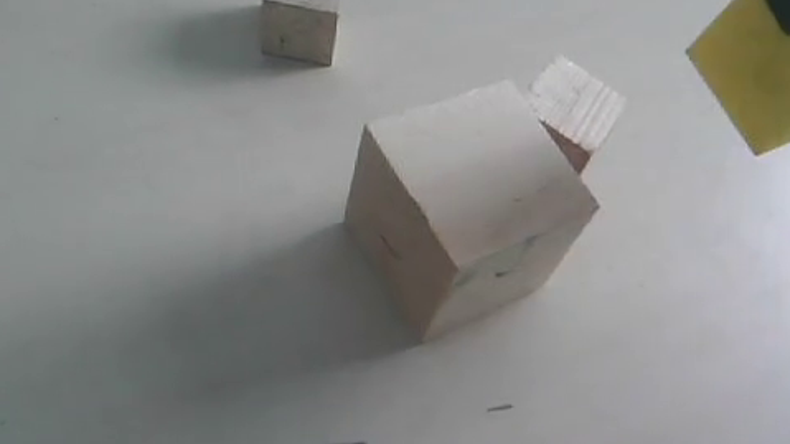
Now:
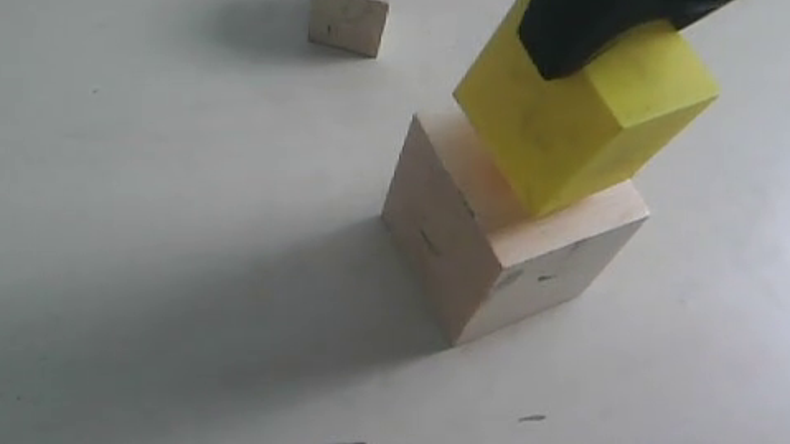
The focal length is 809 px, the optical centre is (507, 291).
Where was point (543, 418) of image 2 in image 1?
[510, 407]
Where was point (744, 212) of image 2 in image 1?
[697, 195]
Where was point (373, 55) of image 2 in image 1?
[328, 63]
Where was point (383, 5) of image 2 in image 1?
[333, 15]
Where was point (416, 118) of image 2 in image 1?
[367, 128]
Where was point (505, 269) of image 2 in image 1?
[460, 269]
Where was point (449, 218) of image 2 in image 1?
[406, 222]
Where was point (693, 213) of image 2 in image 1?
[648, 200]
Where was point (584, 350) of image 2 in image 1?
[547, 340]
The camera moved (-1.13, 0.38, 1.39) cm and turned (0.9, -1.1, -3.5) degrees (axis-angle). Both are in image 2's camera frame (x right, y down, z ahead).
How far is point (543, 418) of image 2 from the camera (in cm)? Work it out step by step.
Match in image 1: (510, 407)
Lens distortion: small
Corrected for the turn = (510, 407) rotated by (-0.9, 1.1, 3.5) degrees = (518, 420)
Parallax in x = 518 - 543 = -25 px
Pixels from centre = 518 - 507 = 11 px
Depth = (focal length · move right - pixels from centre · move ahead) / parallax = (809 · (-1.13) - 11 · 1.39) / (-25) = (-914.17 - 15.29) / (-25) = -929.46 / (-25) = 37.2 cm
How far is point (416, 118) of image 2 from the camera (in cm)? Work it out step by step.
Match in image 1: (367, 128)
Lens distortion: small
Corrected for the turn = (367, 128) rotated by (-0.9, 1.1, 3.5) degrees = (393, 134)
Parallax in x = 393 - 416 = -23 px
Pixels from centre = 393 - 507 = -114 px
Depth = (focal length · move right - pixels from centre · move ahead) / parallax = (809 · (-1.13) - (-114) · 1.39) / (-23) = (-914.17 - (-158.46)) / (-23) = -755.71 / (-23) = 32.9 cm
